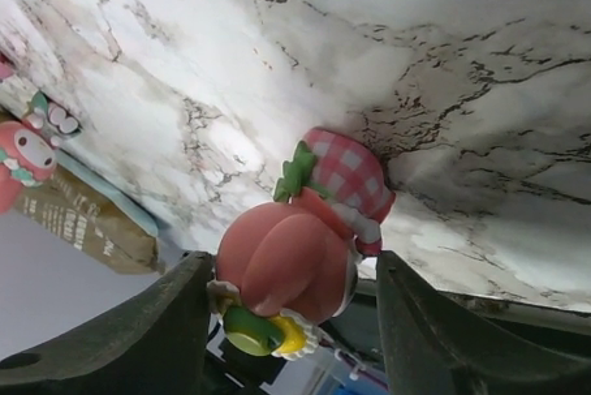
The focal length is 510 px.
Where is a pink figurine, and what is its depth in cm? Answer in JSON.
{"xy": [16, 159], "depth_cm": 31.0}
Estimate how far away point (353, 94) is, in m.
0.122
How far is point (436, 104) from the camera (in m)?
0.107
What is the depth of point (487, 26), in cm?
8.3
